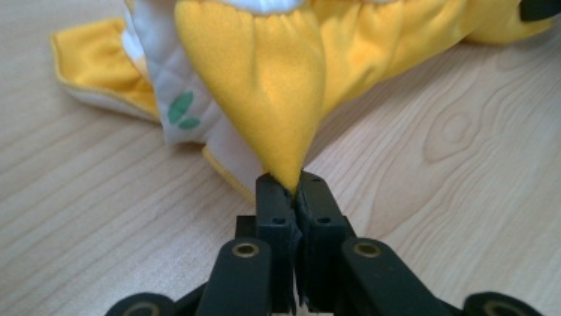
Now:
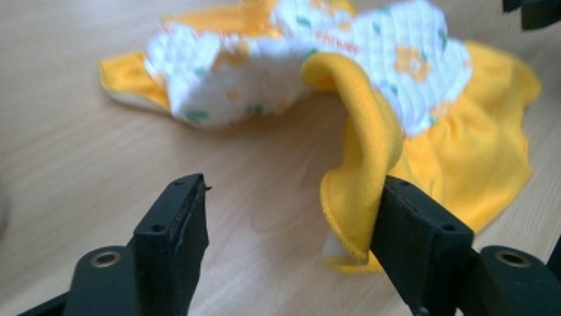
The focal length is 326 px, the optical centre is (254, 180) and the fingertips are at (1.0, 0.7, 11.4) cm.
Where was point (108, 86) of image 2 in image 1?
[67, 78]
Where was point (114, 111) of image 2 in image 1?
[82, 119]
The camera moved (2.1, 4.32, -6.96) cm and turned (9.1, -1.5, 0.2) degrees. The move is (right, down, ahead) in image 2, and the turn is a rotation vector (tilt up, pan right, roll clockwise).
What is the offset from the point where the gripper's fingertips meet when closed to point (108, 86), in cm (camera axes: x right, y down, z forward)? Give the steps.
In image 1: (67, 78)
Lens distortion: small
With the camera's turn undone = (67, 78) rotated by (-9.1, 1.5, -0.2) degrees = (84, 134)
Shift in y = 134 - 86 = 48 px
Pixels from centre = 134 - 180 = -46 px
Depth = (focal length * move down - pixels from centre * move ahead) / shift = (326 * 4.32 - (-46) * (-6.96)) / 48 = (1408.32 - 320.16) / 48 = 1088.16 / 48 = 22.7 cm
Right of the camera = (x - centre x) * depth / focal length = (108 - 254) * 22.7 / 326 = -10.2 cm
Down from the camera = (y - centre y) * depth / focal length = (86 - 180) * 22.7 / 326 = -6.5 cm
Offset = (right, down, depth) - fingertips = (-10.2, -6.5, 22.7) - (1.0, 0.7, 11.4) = (-11.2, -7.2, 11.3) cm
Is that point where the fingertips would close? no
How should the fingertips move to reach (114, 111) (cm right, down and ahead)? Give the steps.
In image 1: (82, 119)
Lens distortion: small
With the camera's turn undone = (82, 119) rotated by (-9.1, 1.5, -0.2) degrees = (95, 172)
Shift in y = 172 - 111 = 61 px
Pixels from centre = 172 - 180 = -8 px
Depth = (focal length * move down - pixels from centre * move ahead) / shift = (326 * 4.32 - (-8) * (-6.96)) / 61 = (1408.32 - 55.68) / 61 = 1352.64 / 61 = 22.2 cm
Right of the camera = (x - centre x) * depth / focal length = (114 - 254) * 22.2 / 326 = -9.5 cm
Down from the camera = (y - centre y) * depth / focal length = (111 - 180) * 22.2 / 326 = -4.7 cm
Offset = (right, down, depth) - fingertips = (-9.5, -4.7, 22.2) - (1.0, 0.7, 11.4) = (-10.5, -5.4, 10.8) cm
Is that point where the fingertips would close? no
